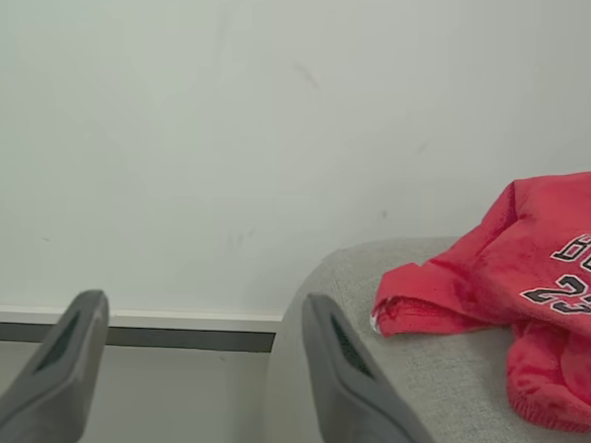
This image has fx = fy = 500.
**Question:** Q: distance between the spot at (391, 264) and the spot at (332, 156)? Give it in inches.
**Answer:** 10.6 in

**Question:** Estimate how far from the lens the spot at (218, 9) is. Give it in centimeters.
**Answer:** 57.3 cm

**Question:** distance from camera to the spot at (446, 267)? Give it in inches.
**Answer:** 14.6 in

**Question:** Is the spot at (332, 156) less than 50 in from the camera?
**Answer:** yes

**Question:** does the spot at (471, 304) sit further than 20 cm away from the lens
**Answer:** yes

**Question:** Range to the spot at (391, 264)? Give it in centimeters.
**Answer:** 42.6 cm

